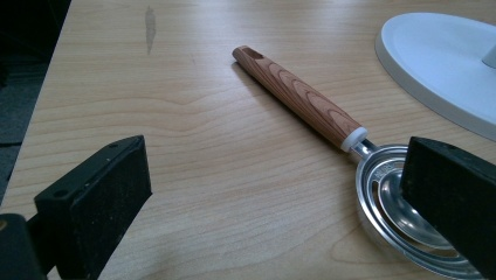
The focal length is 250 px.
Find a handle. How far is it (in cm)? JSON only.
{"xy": [319, 112], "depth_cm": 15.6}
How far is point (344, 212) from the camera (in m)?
0.133
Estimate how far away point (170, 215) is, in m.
0.123
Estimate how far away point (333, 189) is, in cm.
14.2
